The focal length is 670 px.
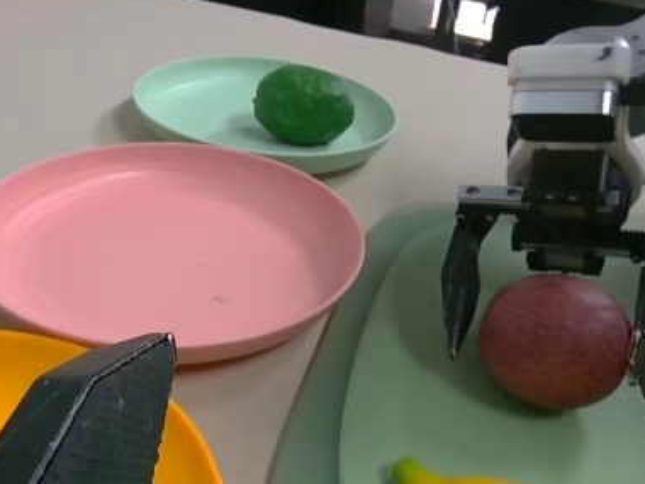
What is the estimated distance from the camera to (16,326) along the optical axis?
0.287 meters

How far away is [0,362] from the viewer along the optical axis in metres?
0.255

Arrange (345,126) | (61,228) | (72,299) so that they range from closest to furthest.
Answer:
(72,299) < (61,228) < (345,126)

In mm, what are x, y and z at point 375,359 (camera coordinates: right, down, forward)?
(24, 53, 294)

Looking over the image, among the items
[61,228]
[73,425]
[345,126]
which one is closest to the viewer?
[73,425]

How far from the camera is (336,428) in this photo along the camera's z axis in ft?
0.844

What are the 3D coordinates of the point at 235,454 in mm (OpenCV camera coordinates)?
(-33, 80, 246)

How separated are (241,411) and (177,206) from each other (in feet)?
0.530

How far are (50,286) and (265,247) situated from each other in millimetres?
111

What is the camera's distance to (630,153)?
11.95 inches

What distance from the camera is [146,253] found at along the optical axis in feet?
1.137

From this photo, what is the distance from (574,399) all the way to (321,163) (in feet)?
0.795

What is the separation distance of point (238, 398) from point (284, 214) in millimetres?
142

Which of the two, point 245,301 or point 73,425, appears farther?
point 245,301

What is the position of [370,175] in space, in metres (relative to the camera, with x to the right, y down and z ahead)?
(0.034, -0.045, 0.469)

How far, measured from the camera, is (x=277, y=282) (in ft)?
1.108

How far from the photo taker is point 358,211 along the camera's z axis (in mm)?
420

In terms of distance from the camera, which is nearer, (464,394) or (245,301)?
(464,394)

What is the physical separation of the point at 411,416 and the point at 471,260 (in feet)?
0.280

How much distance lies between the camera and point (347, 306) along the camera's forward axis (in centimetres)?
32.7

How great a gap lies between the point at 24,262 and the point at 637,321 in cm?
27.9

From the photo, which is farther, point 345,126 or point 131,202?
point 345,126

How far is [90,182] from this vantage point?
0.392m
